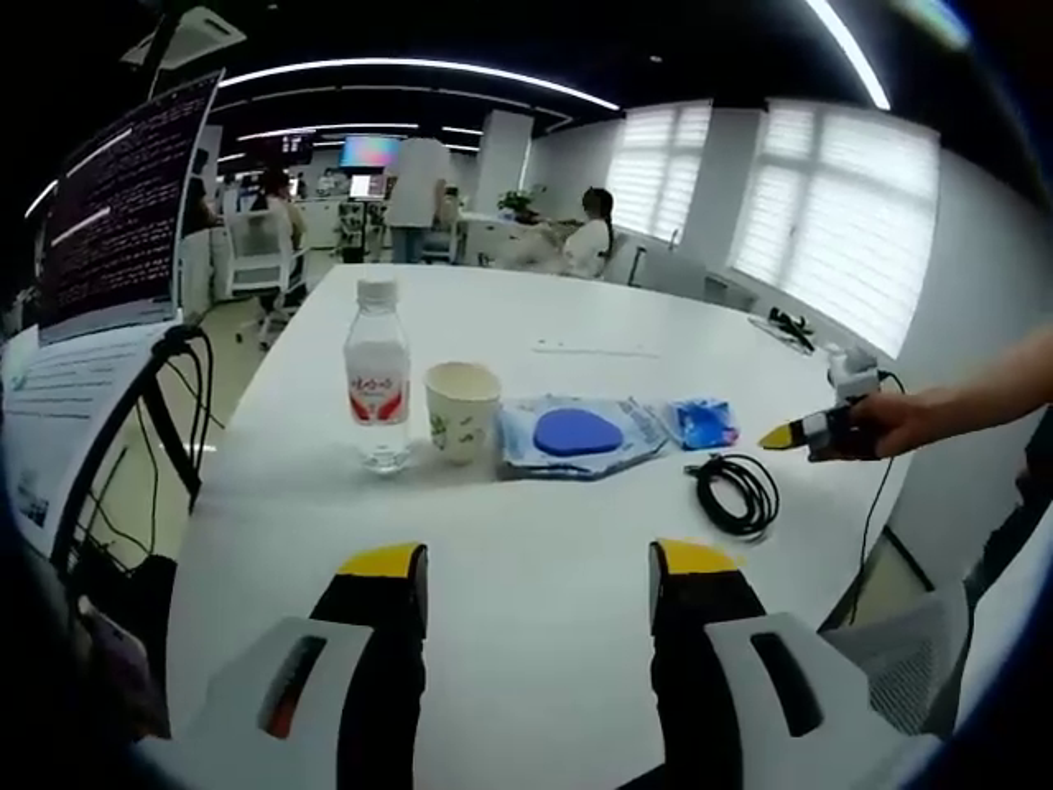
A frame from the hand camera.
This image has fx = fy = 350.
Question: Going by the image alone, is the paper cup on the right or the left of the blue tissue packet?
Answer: left

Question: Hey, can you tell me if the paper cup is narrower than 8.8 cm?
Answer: Yes.

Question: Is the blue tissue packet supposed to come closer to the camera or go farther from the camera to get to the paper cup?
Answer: closer

